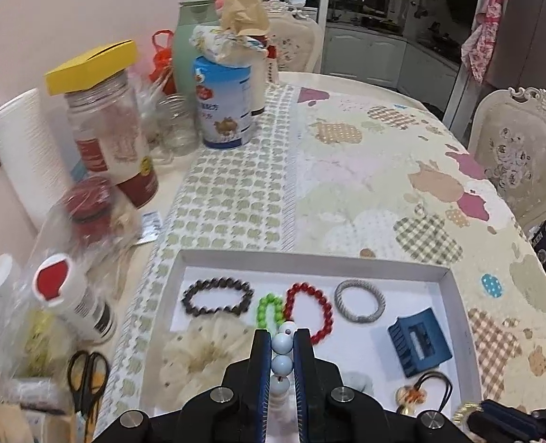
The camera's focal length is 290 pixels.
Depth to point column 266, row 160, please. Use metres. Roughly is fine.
0.51 m

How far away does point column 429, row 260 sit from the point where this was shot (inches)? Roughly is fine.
14 in

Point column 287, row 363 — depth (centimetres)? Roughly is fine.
11 cm

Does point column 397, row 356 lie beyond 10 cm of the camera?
Yes

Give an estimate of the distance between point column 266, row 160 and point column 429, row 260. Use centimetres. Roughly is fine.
31 cm

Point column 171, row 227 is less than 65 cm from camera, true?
Yes

